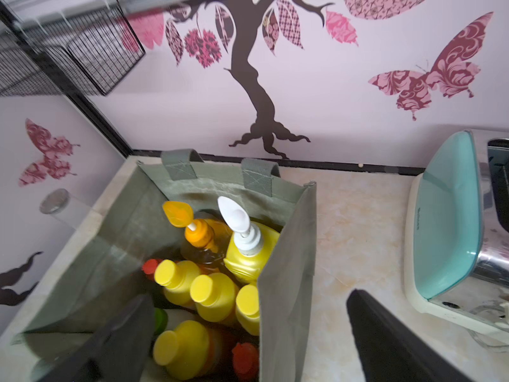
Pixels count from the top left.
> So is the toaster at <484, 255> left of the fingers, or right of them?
right
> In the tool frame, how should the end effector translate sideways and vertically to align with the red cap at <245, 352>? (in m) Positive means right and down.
(-0.008, 0.170)
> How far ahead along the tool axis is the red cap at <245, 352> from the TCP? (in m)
0.070
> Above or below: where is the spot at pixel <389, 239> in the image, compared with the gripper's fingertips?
above
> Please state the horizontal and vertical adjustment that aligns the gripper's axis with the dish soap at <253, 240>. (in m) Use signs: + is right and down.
(0.001, 0.086)
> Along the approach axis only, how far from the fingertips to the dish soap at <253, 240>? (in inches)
5.5
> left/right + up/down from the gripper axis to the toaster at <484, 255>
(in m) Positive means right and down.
(0.272, 0.094)
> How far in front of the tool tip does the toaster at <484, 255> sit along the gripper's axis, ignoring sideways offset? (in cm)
12.8
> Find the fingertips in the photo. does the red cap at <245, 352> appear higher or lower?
lower
